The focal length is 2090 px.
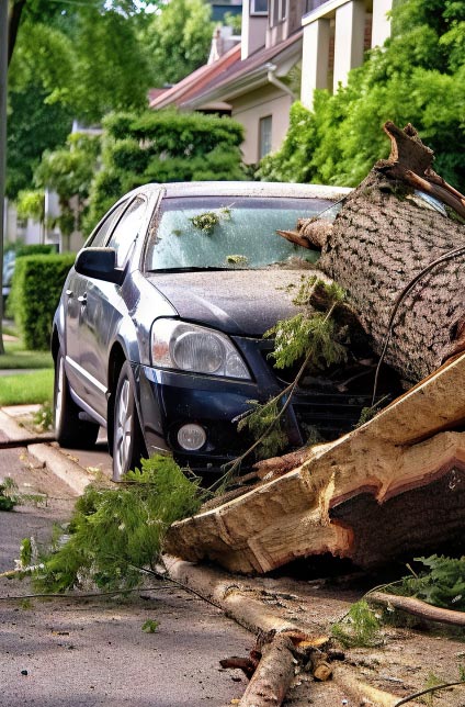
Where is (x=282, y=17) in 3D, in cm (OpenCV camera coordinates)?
(114, -769, 4791)

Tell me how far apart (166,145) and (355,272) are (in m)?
29.9

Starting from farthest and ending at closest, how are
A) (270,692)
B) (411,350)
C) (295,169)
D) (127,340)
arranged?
(295,169), (127,340), (411,350), (270,692)

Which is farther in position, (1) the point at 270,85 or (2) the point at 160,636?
(1) the point at 270,85

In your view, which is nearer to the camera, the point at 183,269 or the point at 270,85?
the point at 183,269

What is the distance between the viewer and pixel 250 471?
31.1 ft

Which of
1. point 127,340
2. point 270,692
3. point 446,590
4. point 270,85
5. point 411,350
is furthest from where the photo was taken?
point 270,85

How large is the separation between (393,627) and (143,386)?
303 centimetres

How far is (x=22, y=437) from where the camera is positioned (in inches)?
613

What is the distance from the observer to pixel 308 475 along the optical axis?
8.02 metres

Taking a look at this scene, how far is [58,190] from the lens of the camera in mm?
62767

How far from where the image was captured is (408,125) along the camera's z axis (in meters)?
10.9

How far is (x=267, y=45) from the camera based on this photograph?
51.3m

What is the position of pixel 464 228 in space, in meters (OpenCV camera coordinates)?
(1.11, -0.59, 9.99)

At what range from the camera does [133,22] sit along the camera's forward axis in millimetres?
42108

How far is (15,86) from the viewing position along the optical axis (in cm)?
4809

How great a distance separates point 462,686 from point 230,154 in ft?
109

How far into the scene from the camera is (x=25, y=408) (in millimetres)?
18390

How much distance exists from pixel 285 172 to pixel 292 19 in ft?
64.5

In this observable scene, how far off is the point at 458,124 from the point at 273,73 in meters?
20.5

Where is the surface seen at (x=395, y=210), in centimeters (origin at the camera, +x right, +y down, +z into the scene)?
(80, -70, 1025)

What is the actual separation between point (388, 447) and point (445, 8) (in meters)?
17.3

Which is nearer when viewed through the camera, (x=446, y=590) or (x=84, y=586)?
(x=446, y=590)
